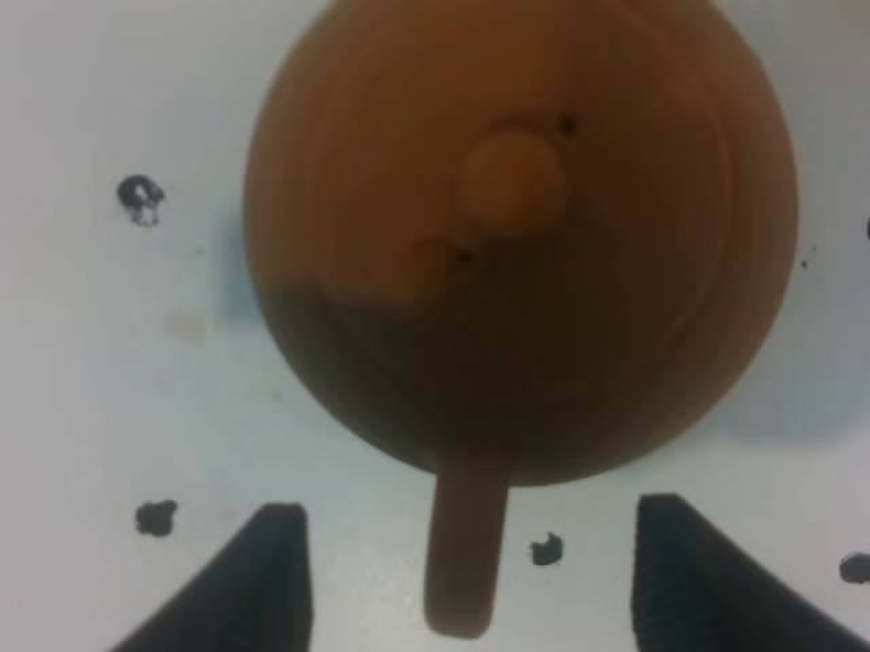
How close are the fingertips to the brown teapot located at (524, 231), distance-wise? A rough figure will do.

about 46 mm

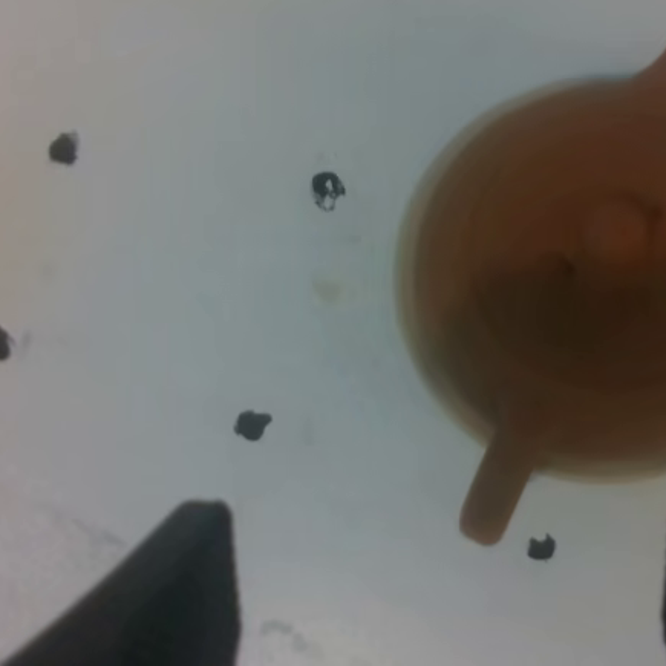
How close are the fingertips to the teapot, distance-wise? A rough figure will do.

about 86 mm

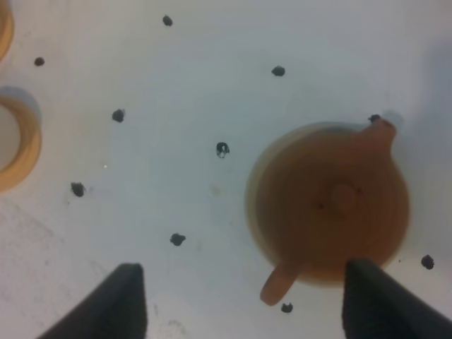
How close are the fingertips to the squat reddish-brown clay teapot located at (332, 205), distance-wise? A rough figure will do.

about 119 mm

